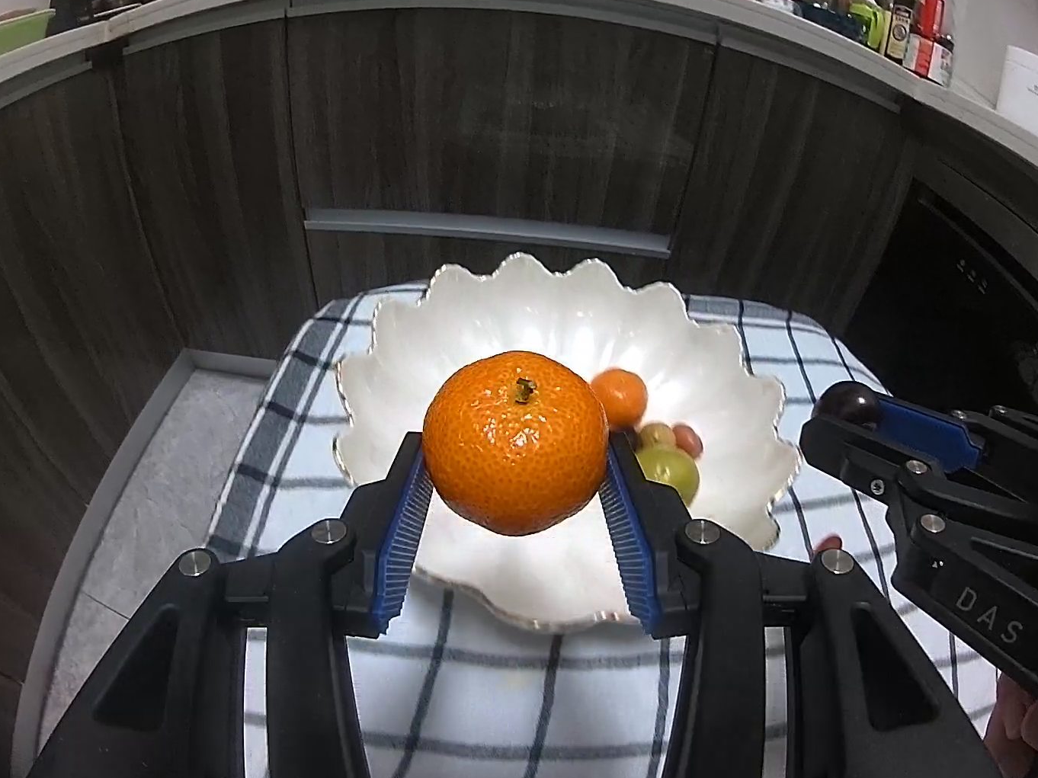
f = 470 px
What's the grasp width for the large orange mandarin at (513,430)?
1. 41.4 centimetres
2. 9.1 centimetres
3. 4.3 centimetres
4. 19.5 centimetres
3

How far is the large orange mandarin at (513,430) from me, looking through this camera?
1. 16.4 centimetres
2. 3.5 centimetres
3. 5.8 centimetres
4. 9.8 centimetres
4

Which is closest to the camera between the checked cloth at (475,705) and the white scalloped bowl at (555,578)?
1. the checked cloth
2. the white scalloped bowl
1

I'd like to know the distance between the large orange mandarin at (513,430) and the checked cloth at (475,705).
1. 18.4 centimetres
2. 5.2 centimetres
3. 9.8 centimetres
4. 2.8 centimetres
1

